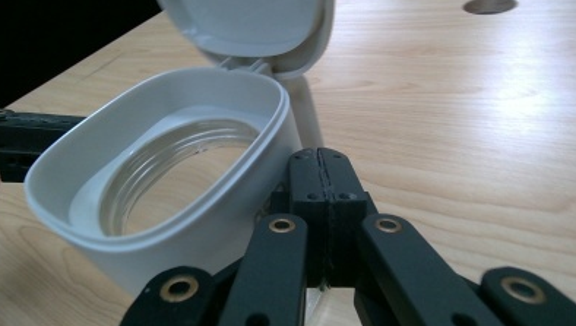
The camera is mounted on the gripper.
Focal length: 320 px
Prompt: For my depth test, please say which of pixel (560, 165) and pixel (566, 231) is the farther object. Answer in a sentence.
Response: I'd go with pixel (560, 165).

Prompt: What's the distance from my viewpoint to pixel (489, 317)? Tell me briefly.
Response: Roughly 4.7 centimeters from the viewpoint.

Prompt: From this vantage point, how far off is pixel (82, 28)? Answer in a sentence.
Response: Pixel (82, 28) sits about 72.7 centimeters away.

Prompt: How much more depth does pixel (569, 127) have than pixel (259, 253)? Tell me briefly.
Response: About 13.0 centimeters.

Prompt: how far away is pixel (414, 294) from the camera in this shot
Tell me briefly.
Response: Around 5.2 centimeters.

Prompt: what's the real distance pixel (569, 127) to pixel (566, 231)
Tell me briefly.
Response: ~8.1 centimeters

